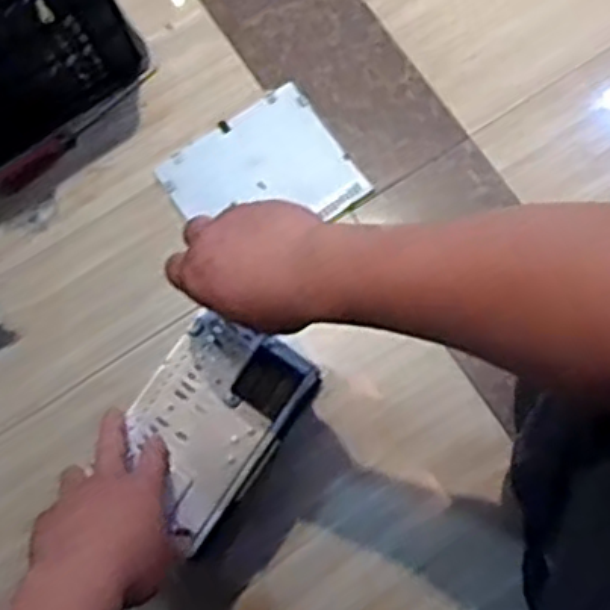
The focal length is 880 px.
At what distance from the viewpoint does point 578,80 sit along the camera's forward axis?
925 mm

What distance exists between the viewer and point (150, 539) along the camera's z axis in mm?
535

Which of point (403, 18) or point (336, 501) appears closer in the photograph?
point (336, 501)

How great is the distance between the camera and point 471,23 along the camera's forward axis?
95.6cm

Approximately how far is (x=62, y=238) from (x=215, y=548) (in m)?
0.356

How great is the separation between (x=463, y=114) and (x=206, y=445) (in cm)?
47.1

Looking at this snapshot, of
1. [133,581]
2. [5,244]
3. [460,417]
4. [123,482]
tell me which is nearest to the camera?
[133,581]

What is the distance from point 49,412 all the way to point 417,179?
0.441 metres

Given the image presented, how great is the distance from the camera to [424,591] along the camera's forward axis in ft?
2.719

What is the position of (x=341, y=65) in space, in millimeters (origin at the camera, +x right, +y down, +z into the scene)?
(40, -262, 945)

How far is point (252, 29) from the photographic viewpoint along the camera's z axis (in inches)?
38.18

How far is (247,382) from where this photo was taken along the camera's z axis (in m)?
0.684

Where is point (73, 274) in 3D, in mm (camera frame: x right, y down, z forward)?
(-241, -32, 920)

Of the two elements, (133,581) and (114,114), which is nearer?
(133,581)

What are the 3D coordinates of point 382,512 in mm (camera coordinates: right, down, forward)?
(74, 196, 843)

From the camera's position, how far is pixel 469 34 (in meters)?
0.954

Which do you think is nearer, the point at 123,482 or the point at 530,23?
the point at 123,482

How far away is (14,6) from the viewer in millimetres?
799

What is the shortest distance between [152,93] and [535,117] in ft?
1.379

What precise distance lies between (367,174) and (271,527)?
0.363 metres

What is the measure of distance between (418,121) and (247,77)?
0.196 m

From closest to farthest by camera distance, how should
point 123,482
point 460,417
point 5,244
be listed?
point 123,482
point 460,417
point 5,244

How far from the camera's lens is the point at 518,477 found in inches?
28.61
